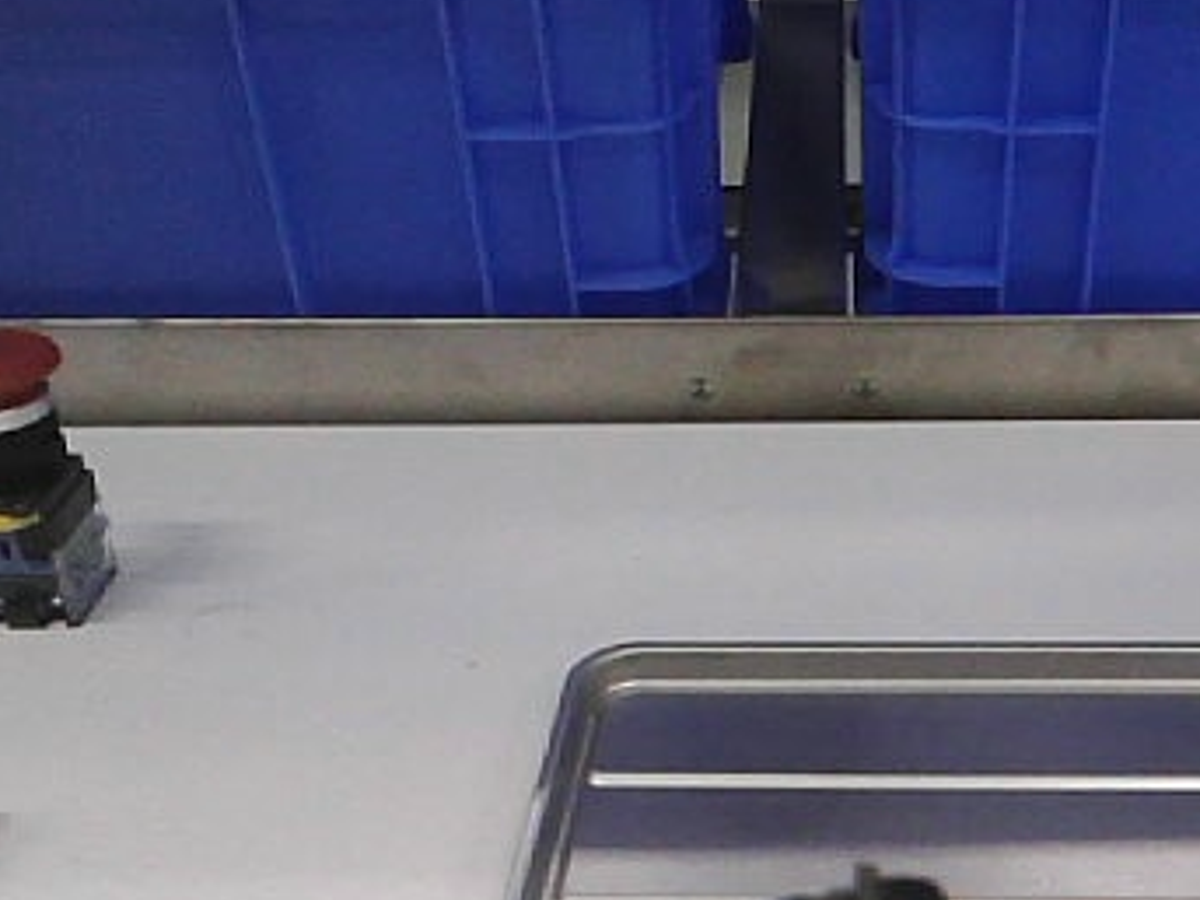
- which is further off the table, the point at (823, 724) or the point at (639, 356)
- The point at (639, 356)
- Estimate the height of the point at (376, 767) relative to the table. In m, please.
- Approximately 0.000 meters
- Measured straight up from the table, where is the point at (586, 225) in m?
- Approximately 0.066 meters
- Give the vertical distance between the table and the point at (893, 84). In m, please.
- Approximately 0.111 meters
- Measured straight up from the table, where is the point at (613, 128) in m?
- Approximately 0.100 meters
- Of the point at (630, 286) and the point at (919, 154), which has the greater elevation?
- The point at (919, 154)
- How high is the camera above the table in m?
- Approximately 0.262 meters
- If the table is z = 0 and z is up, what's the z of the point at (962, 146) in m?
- Approximately 0.092 meters
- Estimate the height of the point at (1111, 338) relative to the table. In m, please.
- Approximately 0.026 meters
